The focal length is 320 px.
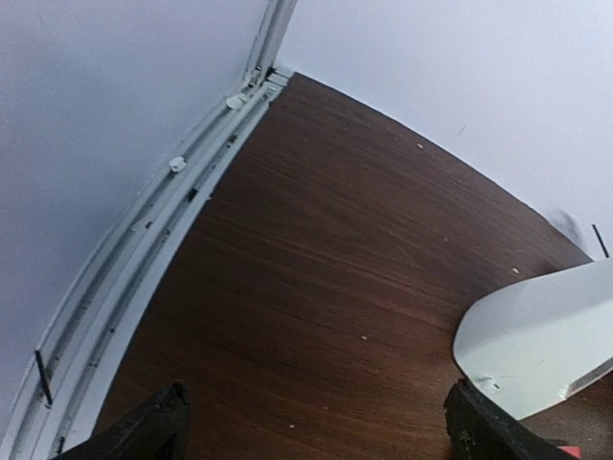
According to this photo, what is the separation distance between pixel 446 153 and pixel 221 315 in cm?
39.7

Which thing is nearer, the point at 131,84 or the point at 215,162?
the point at 131,84

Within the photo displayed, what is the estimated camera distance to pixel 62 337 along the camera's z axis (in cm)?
16.5

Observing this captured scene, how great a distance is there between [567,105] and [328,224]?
409 millimetres

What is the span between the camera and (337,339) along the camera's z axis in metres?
0.223

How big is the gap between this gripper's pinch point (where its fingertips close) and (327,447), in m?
0.116

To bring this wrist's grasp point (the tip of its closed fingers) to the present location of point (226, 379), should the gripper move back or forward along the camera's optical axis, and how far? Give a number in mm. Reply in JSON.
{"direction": "forward", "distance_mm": 86}

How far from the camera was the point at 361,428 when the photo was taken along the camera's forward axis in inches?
7.54

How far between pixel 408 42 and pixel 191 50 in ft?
0.928

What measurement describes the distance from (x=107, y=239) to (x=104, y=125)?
98 millimetres

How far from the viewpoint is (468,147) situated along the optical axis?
0.448 meters

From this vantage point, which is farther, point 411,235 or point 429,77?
point 429,77

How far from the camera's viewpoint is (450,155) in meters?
0.448

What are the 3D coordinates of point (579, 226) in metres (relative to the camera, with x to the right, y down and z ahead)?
(0.517, -0.025, 0.484)

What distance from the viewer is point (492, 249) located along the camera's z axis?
361 millimetres

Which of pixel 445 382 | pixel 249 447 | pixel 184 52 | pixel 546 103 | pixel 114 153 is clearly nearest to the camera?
pixel 249 447

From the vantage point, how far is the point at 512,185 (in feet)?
1.550

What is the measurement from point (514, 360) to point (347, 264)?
6.33 inches

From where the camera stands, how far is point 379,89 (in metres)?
0.421

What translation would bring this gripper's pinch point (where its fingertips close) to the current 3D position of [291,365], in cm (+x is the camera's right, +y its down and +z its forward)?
(-1.7, 3.0, 10.7)

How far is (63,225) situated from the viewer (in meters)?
0.157

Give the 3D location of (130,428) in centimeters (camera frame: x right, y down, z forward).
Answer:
(-4.6, 4.7, 6.2)

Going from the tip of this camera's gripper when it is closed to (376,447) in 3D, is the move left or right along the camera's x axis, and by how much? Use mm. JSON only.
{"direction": "right", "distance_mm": 41}

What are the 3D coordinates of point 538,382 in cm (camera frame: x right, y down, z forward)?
(18.0, 11.5, 19.9)

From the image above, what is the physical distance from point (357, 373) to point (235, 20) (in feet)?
1.118

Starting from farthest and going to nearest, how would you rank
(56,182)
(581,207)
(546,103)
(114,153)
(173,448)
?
(581,207) → (546,103) → (114,153) → (56,182) → (173,448)

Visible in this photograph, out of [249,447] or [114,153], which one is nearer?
[249,447]
